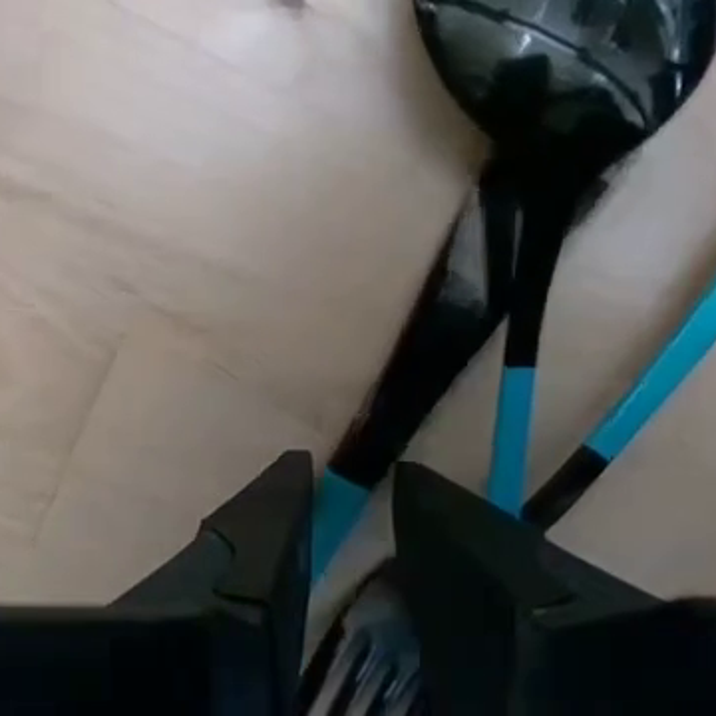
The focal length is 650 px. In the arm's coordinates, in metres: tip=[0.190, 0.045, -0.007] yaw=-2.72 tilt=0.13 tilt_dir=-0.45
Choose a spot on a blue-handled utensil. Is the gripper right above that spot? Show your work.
Blue-handled utensil: at (343, 500)
Going straight down, the gripper lands at: (358, 462)
Gap right in the picture ≈ -0.002 m
Gap up in the picture ≈ -0.007 m
Picture right, in the arm's axes = (cos(yaw), sin(yaw)) = (cos(-2.72), sin(-2.72)) = (-0.912, -0.409)
Picture up, in the arm's axes = (-sin(yaw), cos(yaw)) = (0.409, -0.912)
Move = gap right × picture right + gap up × picture up = -0.002 × (-0.912, -0.409) + (-0.007) × (0.409, -0.912) = (-0.001, 0.007) m
New position = tip + move = (0.190, 0.045) + (-0.001, 0.007) = (0.189, 0.052) m
Distance to move = √((-0.001)² + 0.007²) = 0.007 m
Lined up (within 0.02 m)? 0.007 < 0.02, so yes
